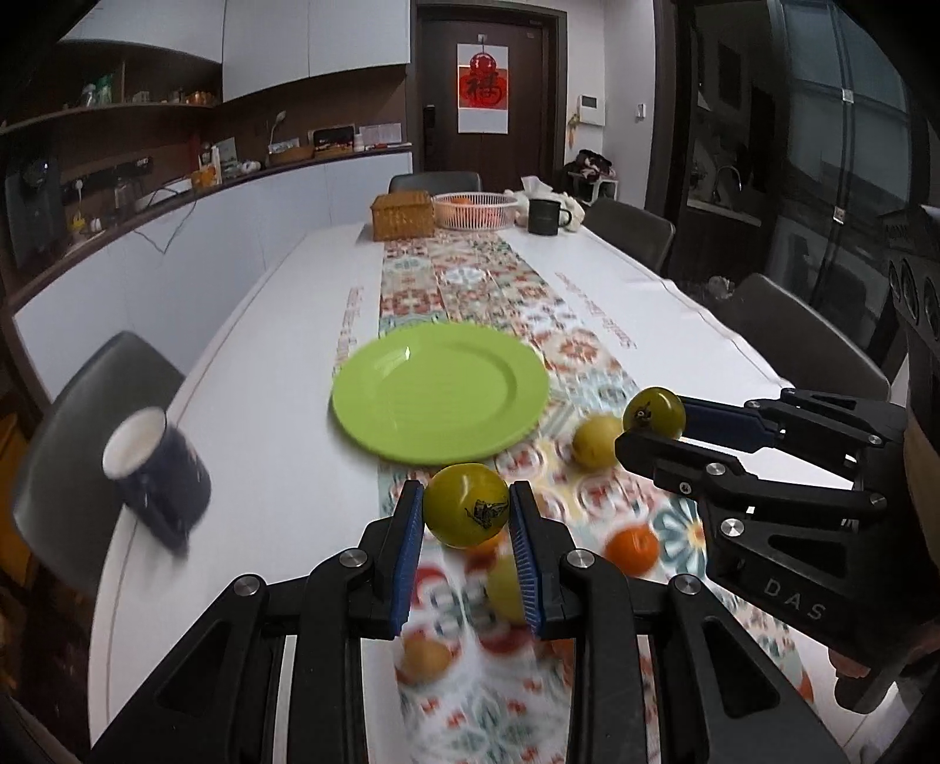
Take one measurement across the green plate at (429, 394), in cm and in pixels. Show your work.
True span ≈ 21.1 cm
Edge pixels: (332, 391), (547, 396)
Apparent span = sqrt((547 - 332)^2 + (396 - 391)^2) = 215 px
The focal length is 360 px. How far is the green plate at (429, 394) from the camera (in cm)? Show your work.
Depth = focal length * true span / apparent span = 360 * 21.1 / 215 = 35.3 cm
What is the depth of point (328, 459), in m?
0.305
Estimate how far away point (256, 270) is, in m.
1.572
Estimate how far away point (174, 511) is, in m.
0.214
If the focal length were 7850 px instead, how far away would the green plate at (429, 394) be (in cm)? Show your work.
Depth = focal length * true span / apparent span = 7850 * 21.1 / 215 = 770.4 cm
